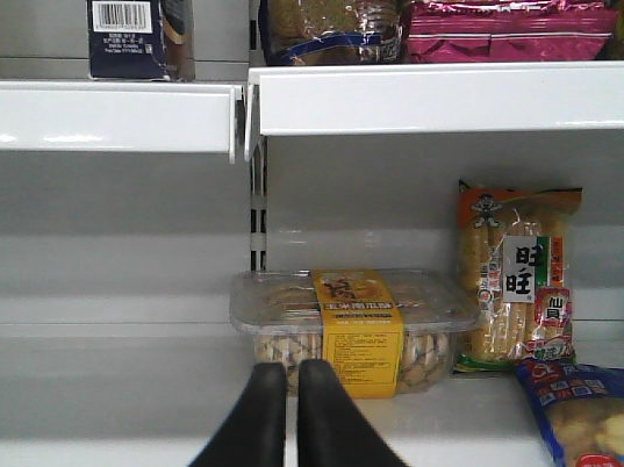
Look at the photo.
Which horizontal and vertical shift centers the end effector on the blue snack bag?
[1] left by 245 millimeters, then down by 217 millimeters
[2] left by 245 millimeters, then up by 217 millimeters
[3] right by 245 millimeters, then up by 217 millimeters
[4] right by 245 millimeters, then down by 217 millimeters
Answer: 4
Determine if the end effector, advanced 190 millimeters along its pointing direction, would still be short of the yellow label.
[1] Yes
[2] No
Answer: 1
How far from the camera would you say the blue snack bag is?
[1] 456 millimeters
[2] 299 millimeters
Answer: 1
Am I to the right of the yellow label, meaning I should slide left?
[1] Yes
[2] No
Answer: 2
